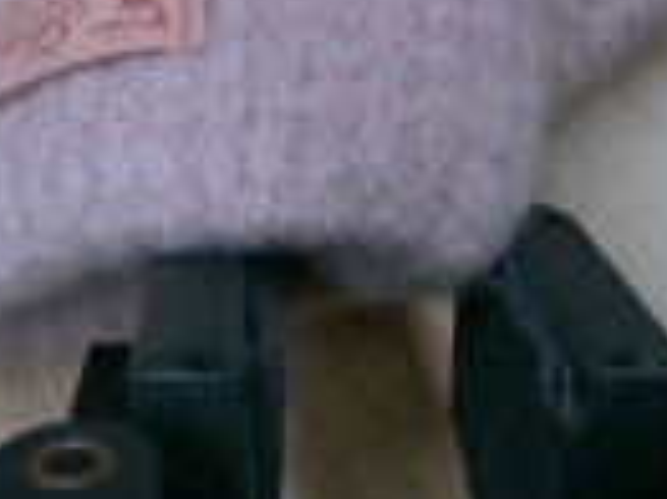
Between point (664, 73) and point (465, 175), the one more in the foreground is point (465, 175).
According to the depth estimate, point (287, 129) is 9 cm from the camera.
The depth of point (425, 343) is 12 cm.
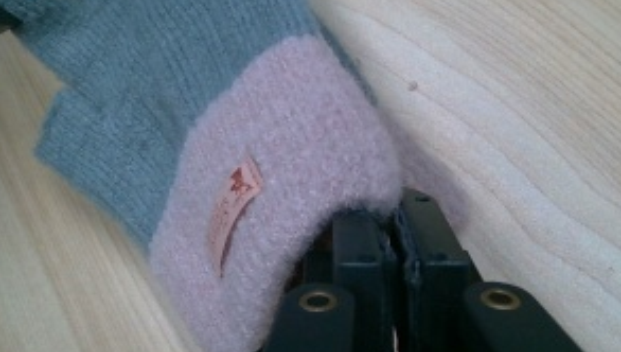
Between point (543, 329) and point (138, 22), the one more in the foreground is point (543, 329).
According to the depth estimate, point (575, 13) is 17 cm from the camera.
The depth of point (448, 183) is 16 cm.
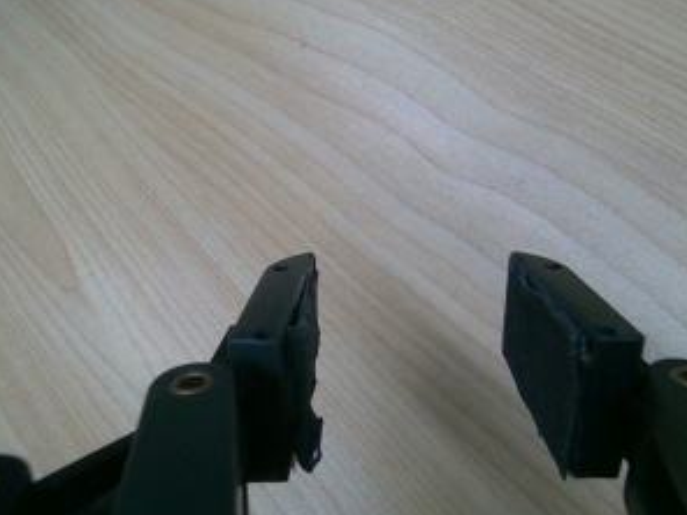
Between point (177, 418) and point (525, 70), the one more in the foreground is point (177, 418).
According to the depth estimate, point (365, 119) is 16 cm from the camera.
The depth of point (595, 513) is 12 cm.
